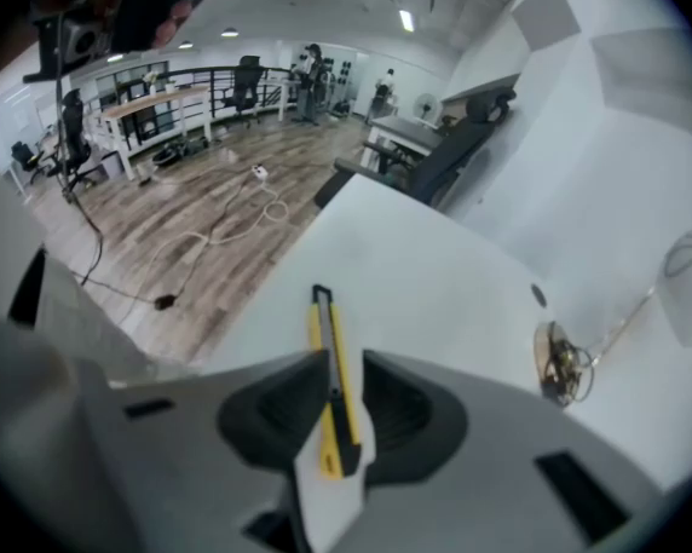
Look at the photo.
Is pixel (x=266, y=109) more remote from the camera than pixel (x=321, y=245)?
Yes
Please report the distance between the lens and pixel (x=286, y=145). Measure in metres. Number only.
2.22
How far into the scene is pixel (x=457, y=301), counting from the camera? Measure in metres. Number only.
0.24
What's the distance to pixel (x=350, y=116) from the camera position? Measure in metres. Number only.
4.80
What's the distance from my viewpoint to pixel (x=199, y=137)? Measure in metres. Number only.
1.87
